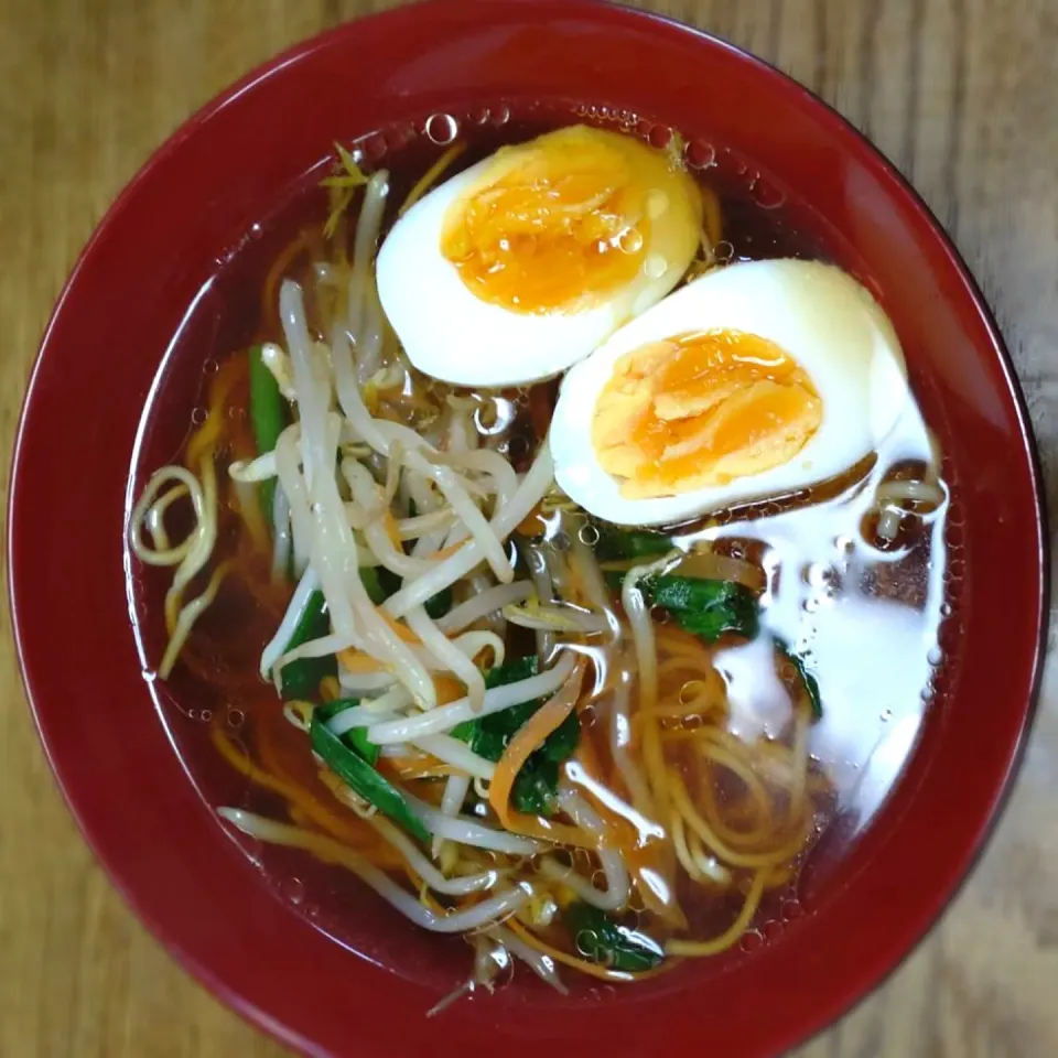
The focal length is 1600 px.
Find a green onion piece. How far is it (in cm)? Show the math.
Position in the image: (266, 418)
Edges: (257, 345), (270, 524)
Size in the image = √((270 - 257)² + (524 - 345)²) = 179 px
Physical size ≈ 3.0 cm
Distance = focal length × physical size / size in the image = 1600 × 3.0 / 179 = 26.8 cm
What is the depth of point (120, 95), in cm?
26.7
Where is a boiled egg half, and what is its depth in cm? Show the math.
Position in the image: (729, 396)
Edges: (557, 465), (891, 330)
Size in the image = √((891 - 557)² + (465 - 330)²) = 360 px
Physical size ≈ 5.5 cm
Distance = focal length × physical size / size in the image = 1600 × 5.5 / 360 = 24.4 cm
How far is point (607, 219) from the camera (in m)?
0.247
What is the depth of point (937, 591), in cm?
26.0
